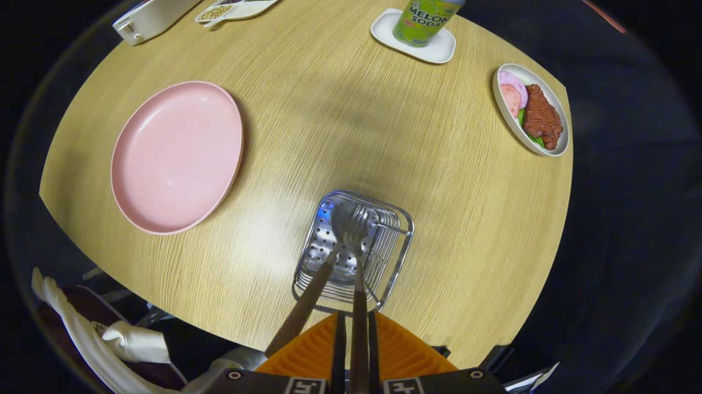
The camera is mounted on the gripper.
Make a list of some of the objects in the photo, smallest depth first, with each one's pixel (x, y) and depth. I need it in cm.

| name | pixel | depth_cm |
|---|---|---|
| pink plate | [177, 157] | 22.6 |
| brown meat piece | [541, 120] | 27.6 |

